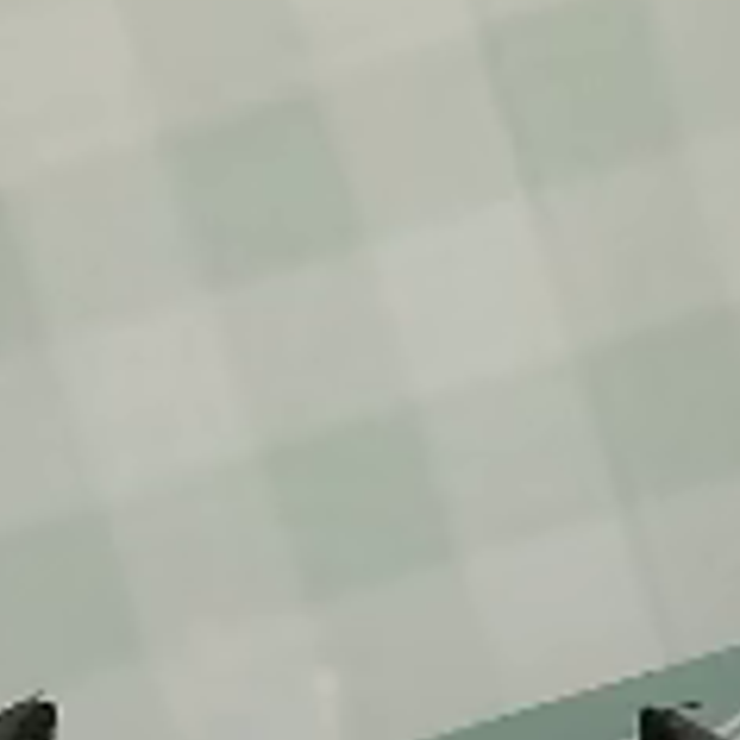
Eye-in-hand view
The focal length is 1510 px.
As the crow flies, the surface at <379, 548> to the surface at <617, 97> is 4.6 inches.
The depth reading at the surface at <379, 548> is 13.9 inches.
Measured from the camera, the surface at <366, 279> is 14.0 inches away.
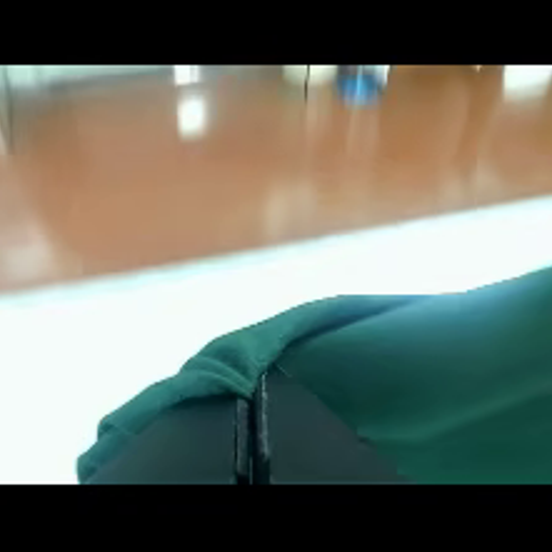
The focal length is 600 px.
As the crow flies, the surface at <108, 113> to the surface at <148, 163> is 7.7 inches.
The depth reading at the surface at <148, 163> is 43.7 inches.
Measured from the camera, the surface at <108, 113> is 48.0 inches away.
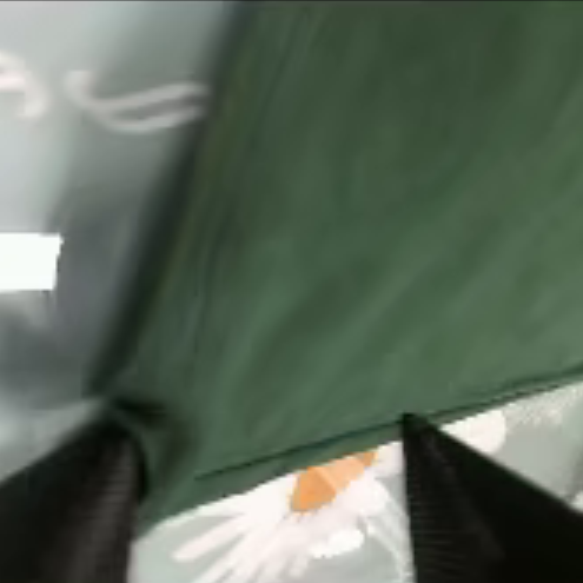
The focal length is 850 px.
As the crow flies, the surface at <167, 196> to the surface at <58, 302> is 1.0 inches.
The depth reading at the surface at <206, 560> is 9.6 inches.
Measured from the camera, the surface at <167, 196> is 5.6 inches away.
